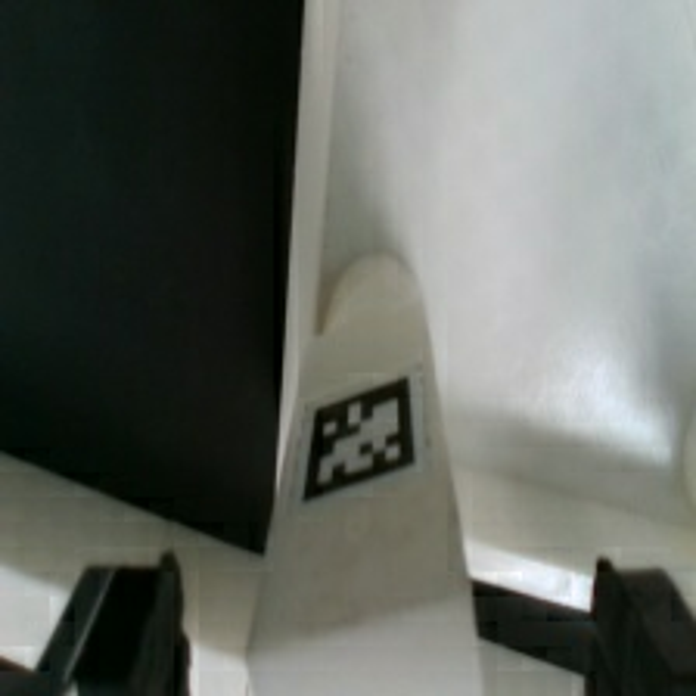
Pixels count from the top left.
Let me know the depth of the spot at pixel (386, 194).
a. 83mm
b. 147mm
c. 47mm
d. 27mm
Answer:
b
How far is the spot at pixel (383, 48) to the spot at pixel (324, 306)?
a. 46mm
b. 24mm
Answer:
a
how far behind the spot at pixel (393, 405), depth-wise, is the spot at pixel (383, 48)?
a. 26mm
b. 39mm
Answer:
b
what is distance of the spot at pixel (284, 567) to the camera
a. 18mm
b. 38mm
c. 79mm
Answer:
c
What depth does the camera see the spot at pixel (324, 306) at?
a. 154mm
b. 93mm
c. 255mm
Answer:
a
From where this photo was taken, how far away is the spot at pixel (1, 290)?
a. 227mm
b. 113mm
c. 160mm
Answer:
c
